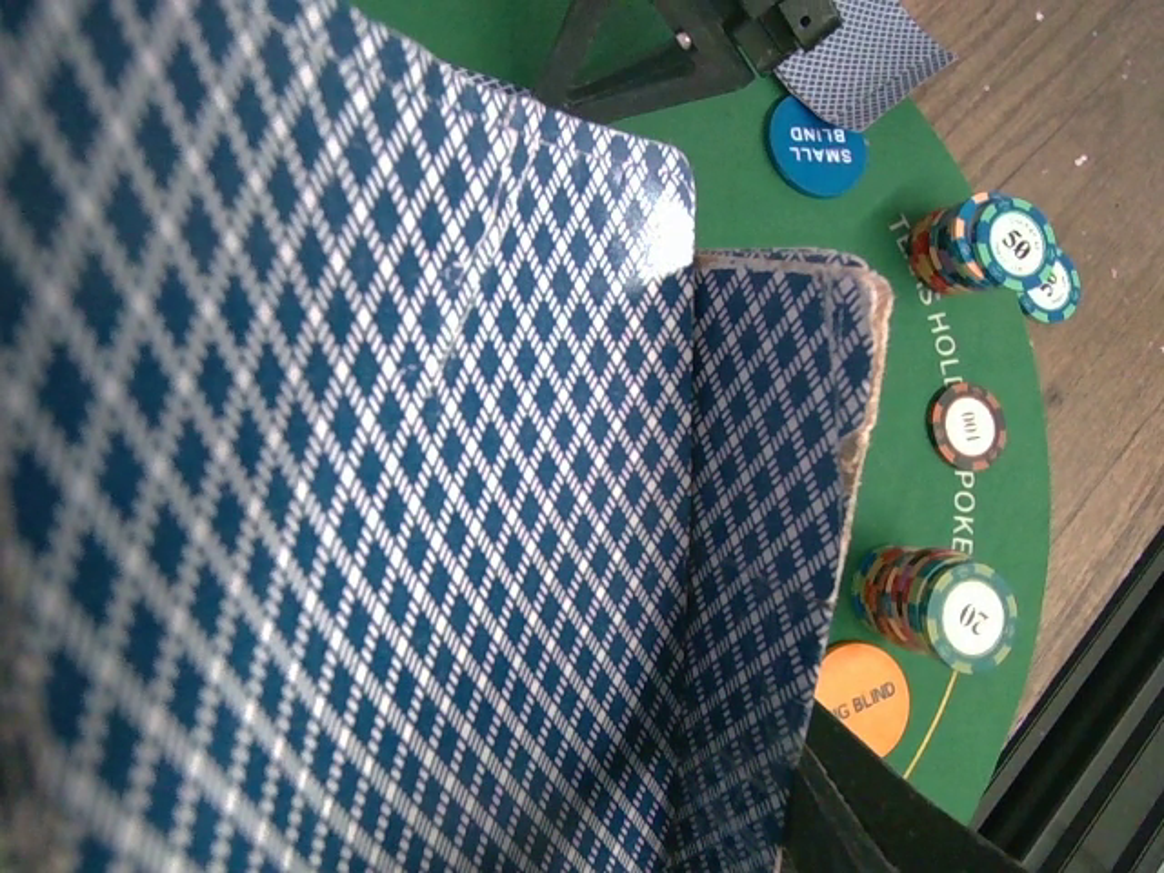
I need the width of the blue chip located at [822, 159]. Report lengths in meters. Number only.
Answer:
0.047
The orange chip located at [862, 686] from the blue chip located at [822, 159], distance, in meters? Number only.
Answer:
0.228
